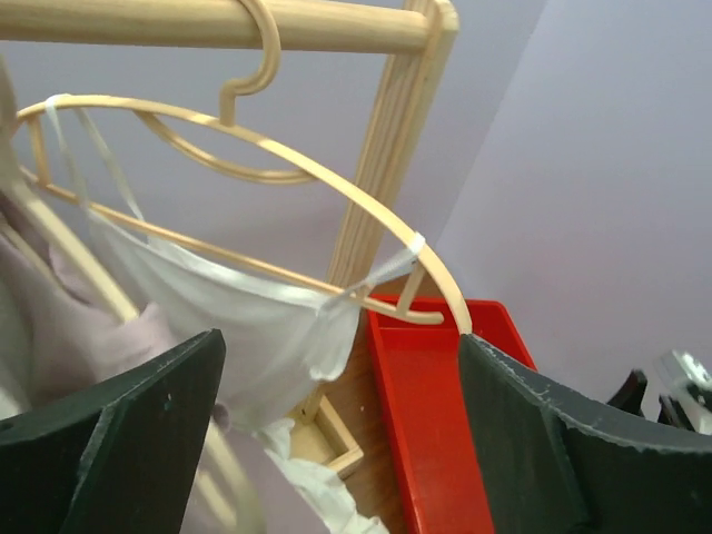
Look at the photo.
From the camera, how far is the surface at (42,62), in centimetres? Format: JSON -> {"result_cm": 38.6}
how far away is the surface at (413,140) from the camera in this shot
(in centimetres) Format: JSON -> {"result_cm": 35.5}
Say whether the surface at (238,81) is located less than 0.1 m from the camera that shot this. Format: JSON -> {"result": false}
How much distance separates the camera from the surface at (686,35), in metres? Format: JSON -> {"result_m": 0.590}
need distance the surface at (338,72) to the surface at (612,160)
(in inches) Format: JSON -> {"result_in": 18.4}
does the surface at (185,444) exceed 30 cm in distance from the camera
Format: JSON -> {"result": false}
